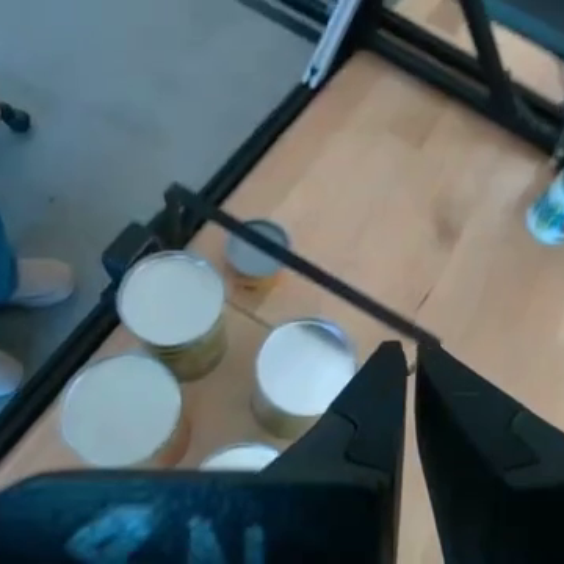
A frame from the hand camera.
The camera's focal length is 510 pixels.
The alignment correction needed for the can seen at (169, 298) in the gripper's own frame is 131 millimetres left and 75 millimetres down.
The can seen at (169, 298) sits 261 millimetres from the gripper's fingertips.
